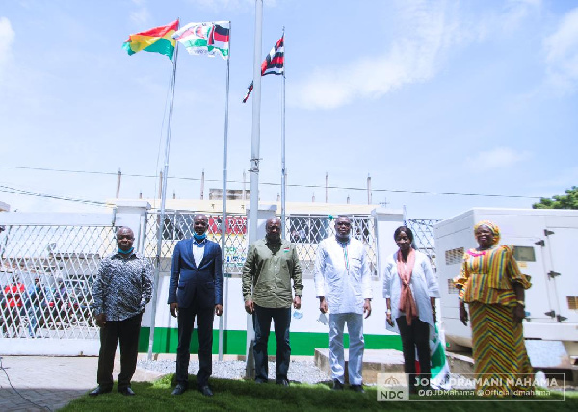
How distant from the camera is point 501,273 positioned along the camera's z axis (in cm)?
338

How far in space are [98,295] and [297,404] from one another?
6.60ft

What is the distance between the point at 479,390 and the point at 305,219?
3777 mm

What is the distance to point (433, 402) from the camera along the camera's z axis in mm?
2941

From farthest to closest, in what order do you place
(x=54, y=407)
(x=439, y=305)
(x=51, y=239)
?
(x=51, y=239), (x=439, y=305), (x=54, y=407)

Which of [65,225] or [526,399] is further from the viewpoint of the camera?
[65,225]

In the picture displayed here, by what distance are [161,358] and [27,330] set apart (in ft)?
7.11

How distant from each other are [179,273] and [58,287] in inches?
147

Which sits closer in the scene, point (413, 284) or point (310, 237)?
point (413, 284)

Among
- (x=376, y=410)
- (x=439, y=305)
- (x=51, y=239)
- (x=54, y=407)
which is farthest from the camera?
(x=51, y=239)

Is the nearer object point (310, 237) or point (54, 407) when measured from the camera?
point (54, 407)

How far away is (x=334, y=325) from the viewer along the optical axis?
373cm

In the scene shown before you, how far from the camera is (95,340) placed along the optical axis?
20.4 feet

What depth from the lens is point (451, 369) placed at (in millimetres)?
4711

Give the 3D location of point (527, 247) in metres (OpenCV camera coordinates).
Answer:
(2.73, 0.48, 4.57)

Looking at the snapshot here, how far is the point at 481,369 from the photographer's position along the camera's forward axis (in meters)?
3.45

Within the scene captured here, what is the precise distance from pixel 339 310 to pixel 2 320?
566cm

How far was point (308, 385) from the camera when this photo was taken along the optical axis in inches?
144

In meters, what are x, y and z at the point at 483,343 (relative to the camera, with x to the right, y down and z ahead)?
(1.68, 1.19, 3.45)

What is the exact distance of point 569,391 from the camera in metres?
3.65

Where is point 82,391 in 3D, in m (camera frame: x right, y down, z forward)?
(-2.10, 1.89, 4.05)

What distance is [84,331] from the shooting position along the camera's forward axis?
20.5 feet

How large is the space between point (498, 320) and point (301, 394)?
178 centimetres
